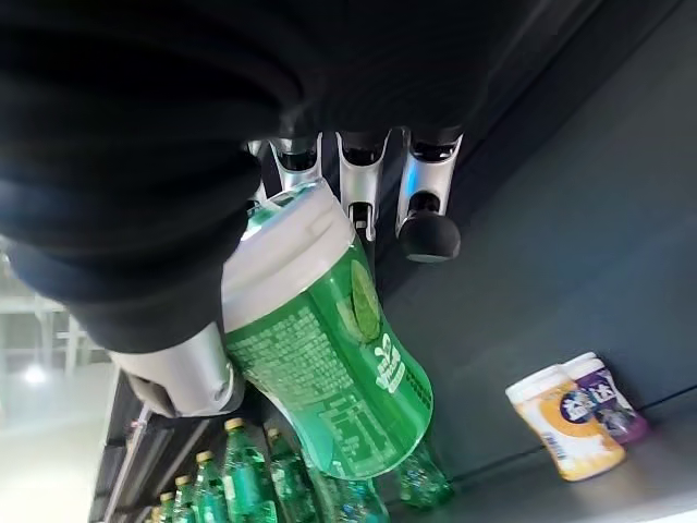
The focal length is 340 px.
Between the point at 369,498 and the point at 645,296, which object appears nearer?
the point at 645,296

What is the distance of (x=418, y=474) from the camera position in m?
0.469

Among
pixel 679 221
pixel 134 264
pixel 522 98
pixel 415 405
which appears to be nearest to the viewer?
pixel 134 264

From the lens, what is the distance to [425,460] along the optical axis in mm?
480

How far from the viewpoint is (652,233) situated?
33.7 cm

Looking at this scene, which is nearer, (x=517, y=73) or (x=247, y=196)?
(x=247, y=196)

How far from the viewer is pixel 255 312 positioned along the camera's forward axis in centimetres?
9.1

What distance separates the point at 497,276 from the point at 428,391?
373 millimetres

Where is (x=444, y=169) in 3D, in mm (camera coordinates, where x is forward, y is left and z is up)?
(128, -42, 40)

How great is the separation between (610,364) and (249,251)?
1.440ft

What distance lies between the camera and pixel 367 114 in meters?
0.070

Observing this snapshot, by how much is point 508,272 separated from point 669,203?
0.165 meters

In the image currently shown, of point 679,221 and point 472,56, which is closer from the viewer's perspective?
point 472,56

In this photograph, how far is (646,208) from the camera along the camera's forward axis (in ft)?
1.109

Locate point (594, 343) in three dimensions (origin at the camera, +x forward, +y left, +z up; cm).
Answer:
(38.2, -29.1, -7.3)

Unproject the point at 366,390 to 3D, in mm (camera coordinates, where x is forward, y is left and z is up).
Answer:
(106, -11, -35)

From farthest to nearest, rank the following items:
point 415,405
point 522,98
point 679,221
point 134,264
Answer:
point 522,98 > point 679,221 > point 415,405 > point 134,264

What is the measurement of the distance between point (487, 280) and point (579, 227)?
0.401 ft

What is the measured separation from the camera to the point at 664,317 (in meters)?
0.337

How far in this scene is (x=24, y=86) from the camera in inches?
1.53

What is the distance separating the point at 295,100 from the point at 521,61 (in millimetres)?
471

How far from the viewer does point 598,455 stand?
0.925 feet

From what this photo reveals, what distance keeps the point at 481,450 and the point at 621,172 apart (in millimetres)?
387
